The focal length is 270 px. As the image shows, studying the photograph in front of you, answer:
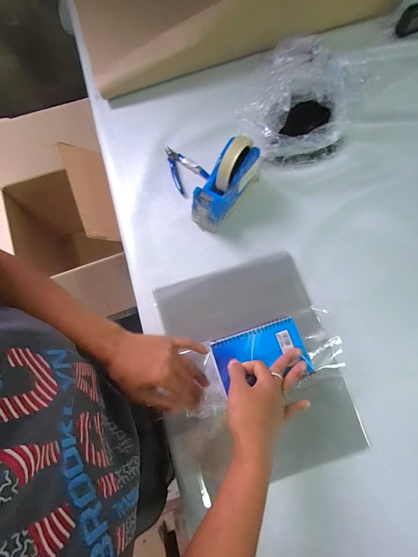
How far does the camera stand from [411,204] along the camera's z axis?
0.538 meters

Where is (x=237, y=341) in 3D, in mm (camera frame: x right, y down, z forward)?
(42, 94, 401)

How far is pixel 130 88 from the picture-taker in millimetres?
615

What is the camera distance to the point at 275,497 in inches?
15.20

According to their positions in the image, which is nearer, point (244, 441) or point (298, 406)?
point (244, 441)

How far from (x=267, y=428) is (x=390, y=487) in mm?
254

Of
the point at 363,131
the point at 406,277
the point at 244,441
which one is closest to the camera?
the point at 244,441

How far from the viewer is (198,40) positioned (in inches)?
23.47

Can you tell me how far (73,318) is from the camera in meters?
0.331

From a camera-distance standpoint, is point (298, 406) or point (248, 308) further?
point (248, 308)

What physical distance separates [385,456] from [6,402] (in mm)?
493

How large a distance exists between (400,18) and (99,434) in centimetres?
102.5

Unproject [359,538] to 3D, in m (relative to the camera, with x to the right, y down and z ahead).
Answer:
(0.203, 0.351, 0.365)

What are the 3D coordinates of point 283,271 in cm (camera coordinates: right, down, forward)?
(13.1, -1.2, 47.9)

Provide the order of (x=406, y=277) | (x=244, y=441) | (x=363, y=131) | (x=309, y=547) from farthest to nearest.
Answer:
(x=363, y=131) → (x=406, y=277) → (x=309, y=547) → (x=244, y=441)

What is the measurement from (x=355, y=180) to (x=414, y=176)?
0.417ft

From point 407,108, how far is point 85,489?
855 mm

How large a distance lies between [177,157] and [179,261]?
0.233 m

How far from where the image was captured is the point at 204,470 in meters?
0.401

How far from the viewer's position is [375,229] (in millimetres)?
529

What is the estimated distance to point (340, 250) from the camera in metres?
0.517

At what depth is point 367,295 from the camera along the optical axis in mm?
496

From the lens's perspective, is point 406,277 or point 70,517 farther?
point 406,277
